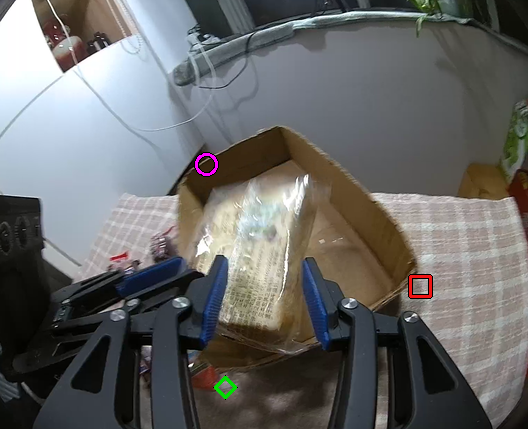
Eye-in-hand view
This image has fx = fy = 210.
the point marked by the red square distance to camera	0.15 metres
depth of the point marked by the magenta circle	0.29 metres
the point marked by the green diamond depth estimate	0.15 metres
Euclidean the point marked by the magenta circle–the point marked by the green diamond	0.27 metres
